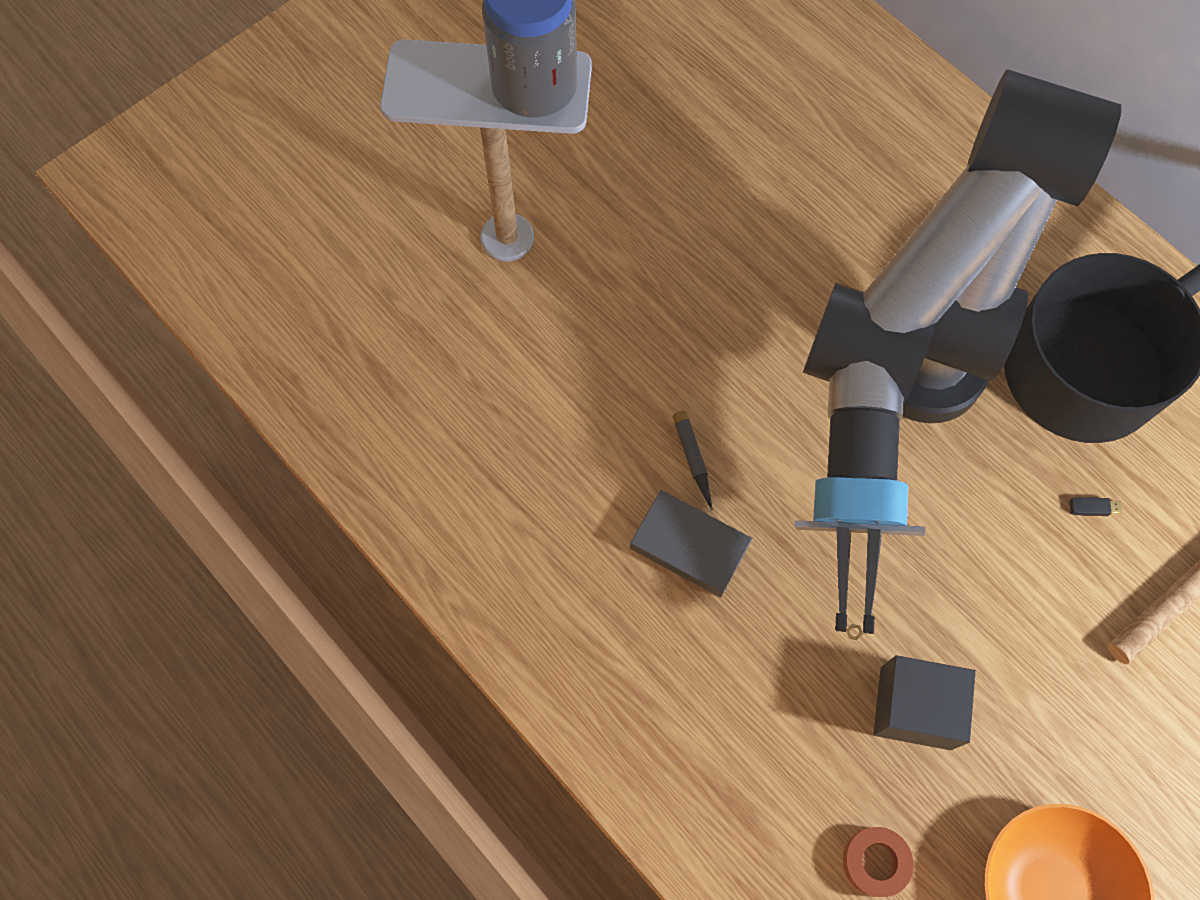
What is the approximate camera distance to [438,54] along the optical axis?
1066 millimetres

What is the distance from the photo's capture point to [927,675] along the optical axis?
107.9 centimetres

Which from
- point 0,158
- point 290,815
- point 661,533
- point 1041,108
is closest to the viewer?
point 1041,108

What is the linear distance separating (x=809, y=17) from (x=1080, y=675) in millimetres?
801

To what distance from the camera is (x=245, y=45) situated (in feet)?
4.576

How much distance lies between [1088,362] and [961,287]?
269 mm

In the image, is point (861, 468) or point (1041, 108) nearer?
point (1041, 108)

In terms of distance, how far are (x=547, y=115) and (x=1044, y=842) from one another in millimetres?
786

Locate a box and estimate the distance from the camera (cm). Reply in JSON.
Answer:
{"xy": [925, 703], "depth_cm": 107.0}

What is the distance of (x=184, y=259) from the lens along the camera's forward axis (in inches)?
51.02

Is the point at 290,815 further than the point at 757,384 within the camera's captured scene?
Yes

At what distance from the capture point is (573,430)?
1.228 meters

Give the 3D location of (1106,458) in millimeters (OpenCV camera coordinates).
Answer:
(516, 9, 1219)

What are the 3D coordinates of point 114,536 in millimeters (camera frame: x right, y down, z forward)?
(-847, 151, 2090)

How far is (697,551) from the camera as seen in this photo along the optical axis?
116.2 cm

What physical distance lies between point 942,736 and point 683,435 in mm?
378

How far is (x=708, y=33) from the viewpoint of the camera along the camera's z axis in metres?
1.403

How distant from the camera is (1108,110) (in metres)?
0.983
